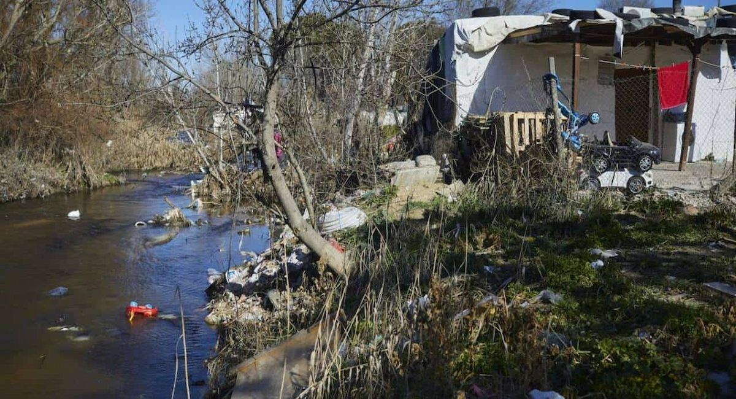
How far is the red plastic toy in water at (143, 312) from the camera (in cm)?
742.2
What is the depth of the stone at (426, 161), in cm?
1149.2
